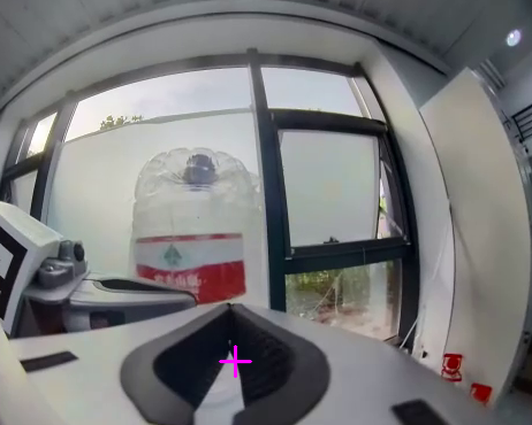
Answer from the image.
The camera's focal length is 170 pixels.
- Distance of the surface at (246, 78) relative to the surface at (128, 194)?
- 1156 mm
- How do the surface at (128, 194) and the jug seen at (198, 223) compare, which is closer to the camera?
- the jug seen at (198, 223)
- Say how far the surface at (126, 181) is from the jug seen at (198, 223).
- 986 mm
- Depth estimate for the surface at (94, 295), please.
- 82 mm
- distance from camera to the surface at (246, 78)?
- 1102 mm
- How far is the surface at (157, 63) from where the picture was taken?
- 970 mm
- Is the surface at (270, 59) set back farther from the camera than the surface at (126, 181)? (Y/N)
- Y
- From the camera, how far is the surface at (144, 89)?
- 978 mm
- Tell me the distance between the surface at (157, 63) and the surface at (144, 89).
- 262 mm
